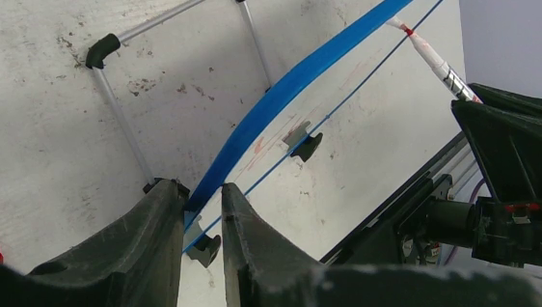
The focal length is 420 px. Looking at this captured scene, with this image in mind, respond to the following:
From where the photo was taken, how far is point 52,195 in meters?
0.234

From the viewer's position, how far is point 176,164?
11.93 inches

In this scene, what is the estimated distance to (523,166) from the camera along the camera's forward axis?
306mm

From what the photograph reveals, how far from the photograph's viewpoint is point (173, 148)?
29.9 centimetres

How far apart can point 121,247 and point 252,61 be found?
0.293 metres

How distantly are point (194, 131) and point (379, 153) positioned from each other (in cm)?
29.8

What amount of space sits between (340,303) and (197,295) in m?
0.313

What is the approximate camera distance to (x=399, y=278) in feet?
0.113

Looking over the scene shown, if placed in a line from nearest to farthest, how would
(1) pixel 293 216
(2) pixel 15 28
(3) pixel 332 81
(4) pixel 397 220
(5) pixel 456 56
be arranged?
(2) pixel 15 28
(1) pixel 293 216
(3) pixel 332 81
(4) pixel 397 220
(5) pixel 456 56

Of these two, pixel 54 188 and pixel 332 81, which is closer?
pixel 54 188

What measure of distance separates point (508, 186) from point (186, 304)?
0.248 metres

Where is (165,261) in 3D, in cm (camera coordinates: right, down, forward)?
(-2.6, 2.7, 10.1)

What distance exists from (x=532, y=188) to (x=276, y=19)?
0.236 m

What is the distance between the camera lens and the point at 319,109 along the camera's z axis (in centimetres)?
43.5

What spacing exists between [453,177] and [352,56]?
360 millimetres

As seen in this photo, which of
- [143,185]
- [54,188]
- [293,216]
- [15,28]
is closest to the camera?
[15,28]

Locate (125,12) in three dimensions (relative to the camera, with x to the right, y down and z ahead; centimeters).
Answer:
(-9.6, -9.4, 26.3)

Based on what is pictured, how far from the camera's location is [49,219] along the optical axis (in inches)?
9.17

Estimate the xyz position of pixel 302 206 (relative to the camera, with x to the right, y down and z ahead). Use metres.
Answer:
(0.029, 0.052, 0.423)

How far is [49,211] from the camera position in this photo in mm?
233

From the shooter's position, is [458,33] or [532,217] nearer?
[532,217]

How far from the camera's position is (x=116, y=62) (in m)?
0.261

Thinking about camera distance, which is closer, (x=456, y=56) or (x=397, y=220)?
(x=397, y=220)
